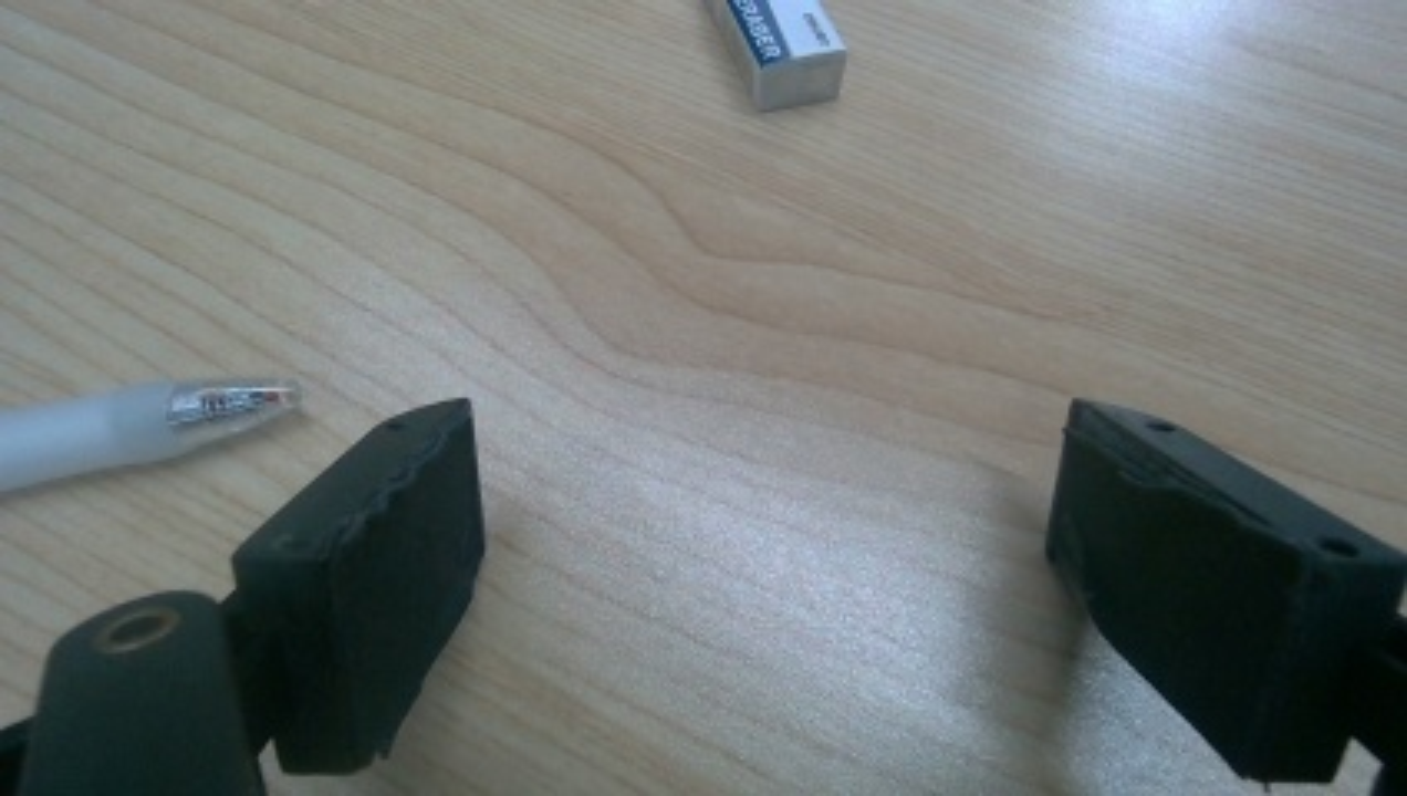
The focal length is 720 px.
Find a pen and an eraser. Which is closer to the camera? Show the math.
Pen: pixel (134, 426), depth: about 10.4 cm
Eraser: pixel (781, 41), depth: about 13.9 cm
Compare the depths: 10.4 < 13.9
Answer: pen
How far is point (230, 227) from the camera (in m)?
0.132
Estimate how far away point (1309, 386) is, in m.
0.116
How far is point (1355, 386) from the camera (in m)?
0.116
